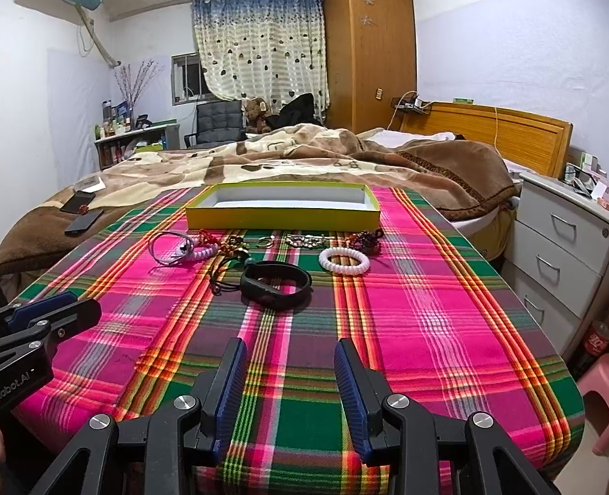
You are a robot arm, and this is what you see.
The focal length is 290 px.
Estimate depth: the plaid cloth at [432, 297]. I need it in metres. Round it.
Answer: approx. 0.26m
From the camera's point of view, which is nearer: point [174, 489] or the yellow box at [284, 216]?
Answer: point [174, 489]
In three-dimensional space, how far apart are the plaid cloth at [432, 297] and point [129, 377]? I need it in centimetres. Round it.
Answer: approx. 27cm
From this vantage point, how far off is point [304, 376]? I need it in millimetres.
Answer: approx. 178mm
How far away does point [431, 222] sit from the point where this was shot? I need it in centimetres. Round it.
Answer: approx. 45cm
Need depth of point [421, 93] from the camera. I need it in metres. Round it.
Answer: approx. 1.93m
